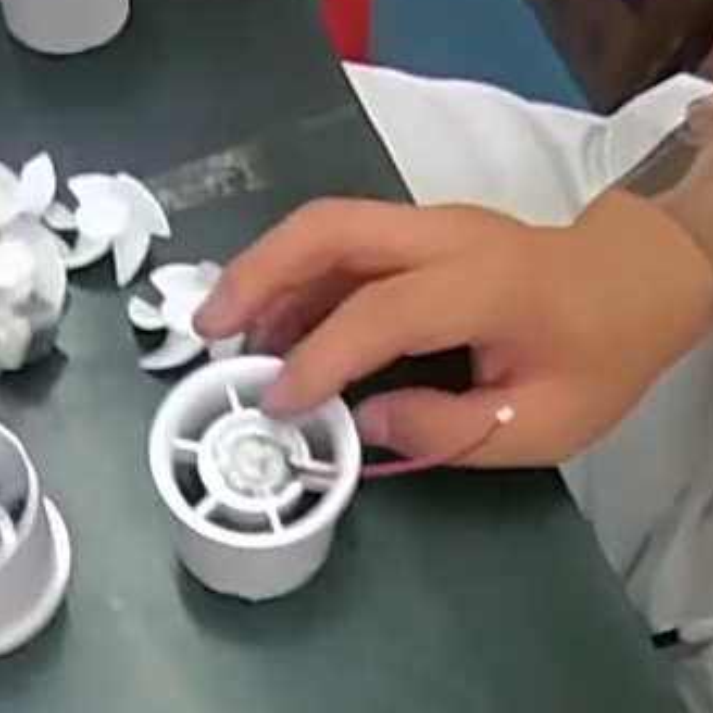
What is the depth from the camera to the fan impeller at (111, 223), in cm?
43.7
